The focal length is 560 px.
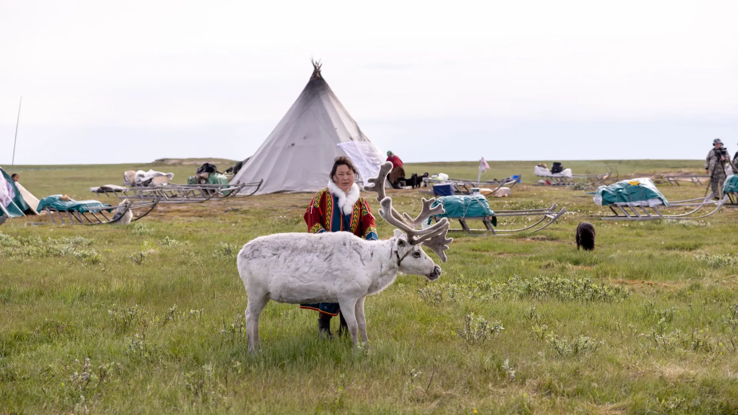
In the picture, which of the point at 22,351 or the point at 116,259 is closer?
the point at 22,351

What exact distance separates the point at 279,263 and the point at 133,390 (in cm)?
161

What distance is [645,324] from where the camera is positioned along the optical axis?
22.4ft

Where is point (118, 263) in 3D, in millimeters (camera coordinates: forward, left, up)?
(10602, 4710, -1045)

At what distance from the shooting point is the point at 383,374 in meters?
4.93

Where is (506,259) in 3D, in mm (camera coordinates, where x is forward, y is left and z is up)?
(11750, -2865, -1078)

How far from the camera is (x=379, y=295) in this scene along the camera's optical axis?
320 inches

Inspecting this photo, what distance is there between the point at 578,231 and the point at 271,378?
9.91 m

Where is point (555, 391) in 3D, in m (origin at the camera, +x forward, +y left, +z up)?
(4.70, -1.55, -1.53)

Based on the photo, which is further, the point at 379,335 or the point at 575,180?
the point at 575,180

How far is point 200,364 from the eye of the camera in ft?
17.4

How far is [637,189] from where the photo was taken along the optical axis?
725 inches

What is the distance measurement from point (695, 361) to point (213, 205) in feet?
76.1

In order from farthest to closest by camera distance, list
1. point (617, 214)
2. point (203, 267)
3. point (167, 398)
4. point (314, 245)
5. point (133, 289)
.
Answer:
1. point (617, 214)
2. point (203, 267)
3. point (133, 289)
4. point (314, 245)
5. point (167, 398)

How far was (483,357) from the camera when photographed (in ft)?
17.4

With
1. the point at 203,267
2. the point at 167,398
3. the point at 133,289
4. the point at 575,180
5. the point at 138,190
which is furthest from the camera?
the point at 575,180

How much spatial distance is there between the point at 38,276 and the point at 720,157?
25.6 metres

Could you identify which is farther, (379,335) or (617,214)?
(617,214)

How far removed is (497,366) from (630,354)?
58.7 inches

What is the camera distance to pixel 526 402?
170 inches

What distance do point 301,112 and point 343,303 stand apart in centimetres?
2826

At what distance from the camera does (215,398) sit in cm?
432

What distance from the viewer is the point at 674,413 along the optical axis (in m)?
4.29
